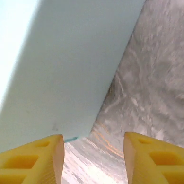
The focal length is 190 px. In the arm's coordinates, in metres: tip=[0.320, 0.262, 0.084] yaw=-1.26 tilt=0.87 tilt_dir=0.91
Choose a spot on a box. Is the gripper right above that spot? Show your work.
Box: at (58, 44)
Where the gripper would land: (140, 132)
Offset right in the image ≈ -0.009 m
Offset up in the image ≈ 0.049 m
Image right, in the arm's axes = (cos(yaw), sin(yaw)) = (cos(-1.26), sin(-1.26)) = (0.306, -0.952)
Image up, in the arm's axes = (-sin(yaw), cos(yaw)) = (0.952, 0.306)
Move = offset right × image right + offset up × image up = -0.009 × (0.306, -0.952) + 0.049 × (0.952, 0.306) = (0.044, 0.024) m
Target = tip + move = (0.320, 0.262) + (0.044, 0.024) = (0.364, 0.286) m
Distance to move = √(0.044² + 0.024²) = 0.050 m
Lined up (within 0.02 m)? 0.050 ≥ 0.02, so no
